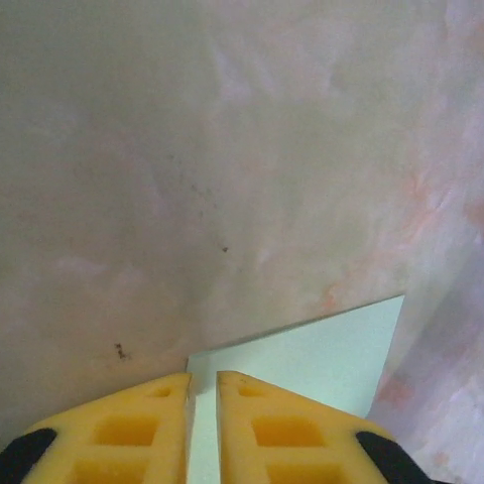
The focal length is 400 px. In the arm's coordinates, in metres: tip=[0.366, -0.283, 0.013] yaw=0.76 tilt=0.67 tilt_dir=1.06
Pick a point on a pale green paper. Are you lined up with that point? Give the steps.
Pale green paper: at (327, 360)
Going straight down, the gripper lands at: (203, 365)
Gap right in the image ≈ 0.049 m
Gap up in the image ≈ -0.019 m
Image right, in the arm's axes = (cos(yaw), sin(yaw)) = (cos(0.76), sin(0.76)) = (0.725, 0.689)
Image up, in the arm's axes = (-sin(yaw), cos(yaw)) = (-0.689, 0.725)
Move = gap right * image right + gap up * image up = 0.049 * (0.725, 0.689) + (-0.019) * (-0.689, 0.725) = (0.049, 0.020) m
Goal = tip + move = (0.366, -0.283) + (0.049, 0.020) = (0.415, -0.263) m
Length of the move = sqrt(0.049^2 + 0.020^2) = 0.053 m
Lined up (within 0.02 m)? 0.053 >= 0.02, so no
